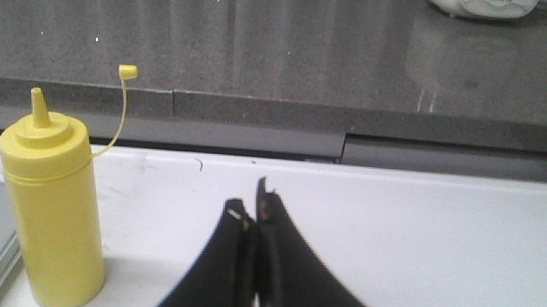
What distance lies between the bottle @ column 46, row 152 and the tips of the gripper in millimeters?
252
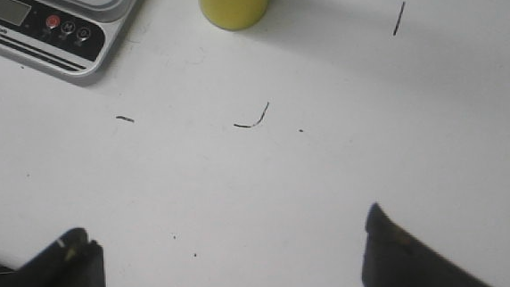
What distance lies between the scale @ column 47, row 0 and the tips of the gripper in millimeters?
332
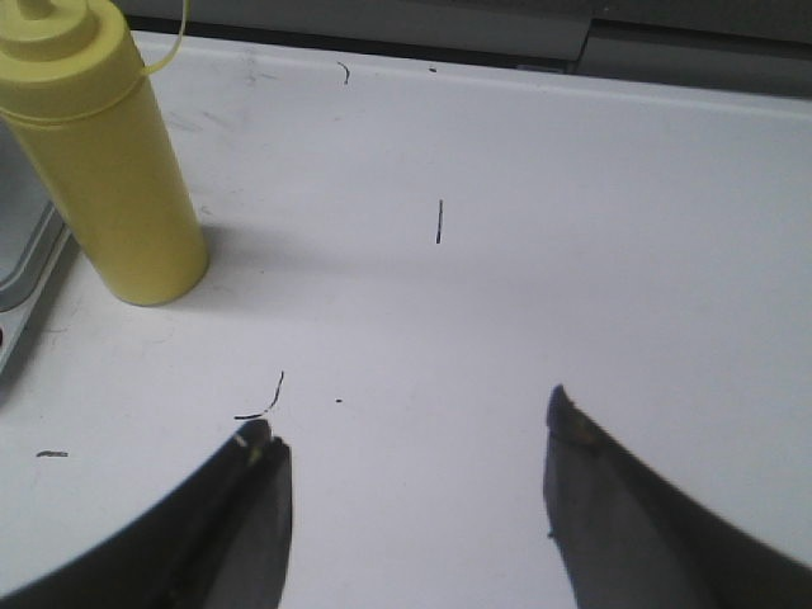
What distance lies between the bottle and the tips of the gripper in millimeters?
217
